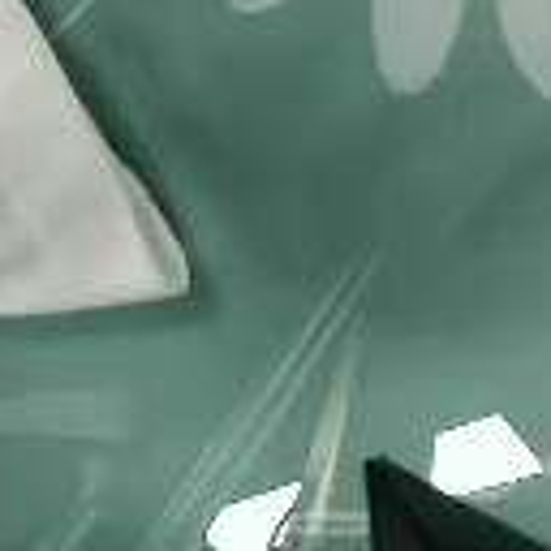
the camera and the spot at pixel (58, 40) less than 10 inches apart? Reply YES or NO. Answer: YES
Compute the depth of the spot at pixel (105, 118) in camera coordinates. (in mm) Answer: 207 millimetres
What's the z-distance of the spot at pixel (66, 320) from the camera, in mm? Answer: 245 millimetres
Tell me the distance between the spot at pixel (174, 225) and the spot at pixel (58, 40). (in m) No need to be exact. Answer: 0.05 metres
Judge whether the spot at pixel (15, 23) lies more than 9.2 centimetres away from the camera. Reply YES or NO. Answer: YES
